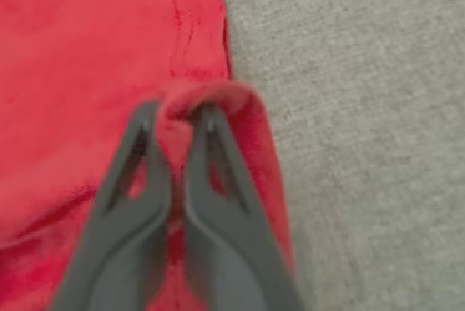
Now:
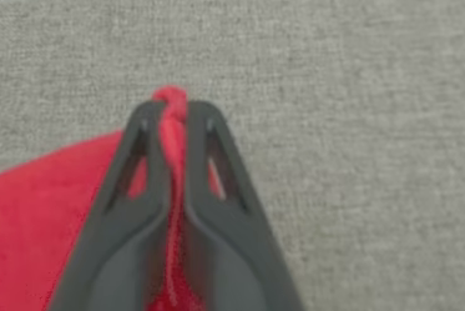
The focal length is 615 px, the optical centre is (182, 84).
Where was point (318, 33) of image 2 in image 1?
out of view
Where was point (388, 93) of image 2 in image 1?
out of view
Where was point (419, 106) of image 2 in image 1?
out of view
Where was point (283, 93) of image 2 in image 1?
out of view
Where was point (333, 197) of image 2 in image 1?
out of view
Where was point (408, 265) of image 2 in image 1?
out of view
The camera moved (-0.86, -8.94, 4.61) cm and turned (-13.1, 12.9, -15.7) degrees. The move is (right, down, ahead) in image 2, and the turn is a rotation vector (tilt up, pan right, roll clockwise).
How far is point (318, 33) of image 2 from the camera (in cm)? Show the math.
Same point in image 1: out of view, so can't triangulate
Depth ~ 16.0 cm
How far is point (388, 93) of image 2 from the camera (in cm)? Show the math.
Same point in image 1: out of view, so can't triangulate
Depth ~ 15.0 cm
